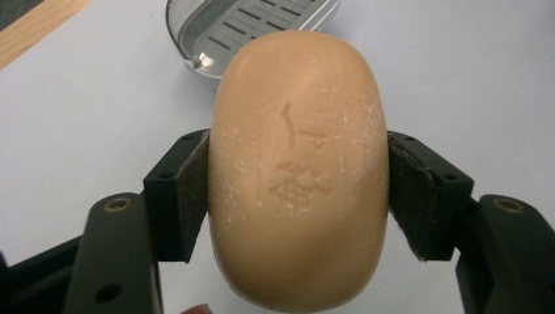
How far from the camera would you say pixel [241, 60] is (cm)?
Approximately 9.6 cm

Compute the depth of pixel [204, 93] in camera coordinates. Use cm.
Approximately 23.3 cm

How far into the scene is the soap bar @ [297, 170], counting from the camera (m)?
Approximately 0.079 m

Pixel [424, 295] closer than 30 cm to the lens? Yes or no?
Yes

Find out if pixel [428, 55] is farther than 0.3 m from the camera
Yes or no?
No

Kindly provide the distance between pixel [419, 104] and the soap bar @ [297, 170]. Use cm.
Approximately 18.4 cm

